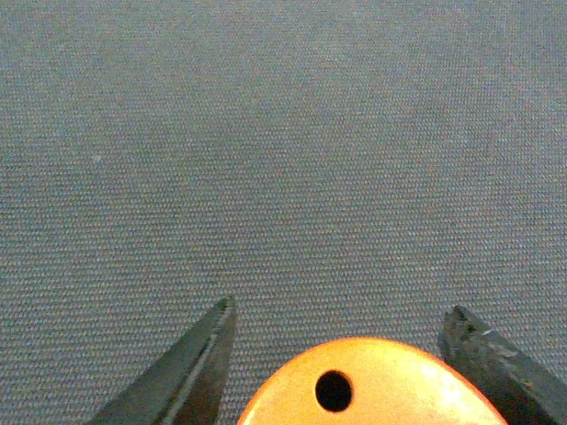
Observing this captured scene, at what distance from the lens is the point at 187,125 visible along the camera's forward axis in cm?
15.9

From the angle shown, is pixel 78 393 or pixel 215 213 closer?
pixel 78 393

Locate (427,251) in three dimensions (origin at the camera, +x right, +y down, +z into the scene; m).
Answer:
(0.055, 0.015, 0.136)

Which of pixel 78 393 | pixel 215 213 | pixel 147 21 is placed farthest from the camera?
pixel 147 21

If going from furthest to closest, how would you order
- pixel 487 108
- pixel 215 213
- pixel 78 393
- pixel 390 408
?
pixel 487 108, pixel 215 213, pixel 78 393, pixel 390 408

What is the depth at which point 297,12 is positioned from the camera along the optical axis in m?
0.192

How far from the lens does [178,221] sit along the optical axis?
140 millimetres

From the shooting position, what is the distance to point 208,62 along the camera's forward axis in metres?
0.175

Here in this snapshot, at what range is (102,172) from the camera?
0.488 ft

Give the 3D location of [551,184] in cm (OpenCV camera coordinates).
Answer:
(11.3, -1.2, 14.9)

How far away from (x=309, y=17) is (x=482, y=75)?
3.61 inches

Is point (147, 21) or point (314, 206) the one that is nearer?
point (314, 206)

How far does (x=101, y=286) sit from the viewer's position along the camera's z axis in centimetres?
12.9

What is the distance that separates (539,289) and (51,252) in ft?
0.589

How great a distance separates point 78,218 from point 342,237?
0.101 metres

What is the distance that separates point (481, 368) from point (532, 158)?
11.7cm

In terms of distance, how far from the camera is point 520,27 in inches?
7.48

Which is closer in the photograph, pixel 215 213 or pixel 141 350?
pixel 141 350

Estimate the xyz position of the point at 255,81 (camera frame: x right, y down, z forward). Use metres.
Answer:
(-0.013, -0.061, 0.171)

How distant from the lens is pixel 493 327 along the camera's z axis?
0.124 metres

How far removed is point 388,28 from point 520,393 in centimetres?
17.9

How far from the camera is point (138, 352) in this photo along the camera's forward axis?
0.120 metres

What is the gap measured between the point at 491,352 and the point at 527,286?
74 millimetres
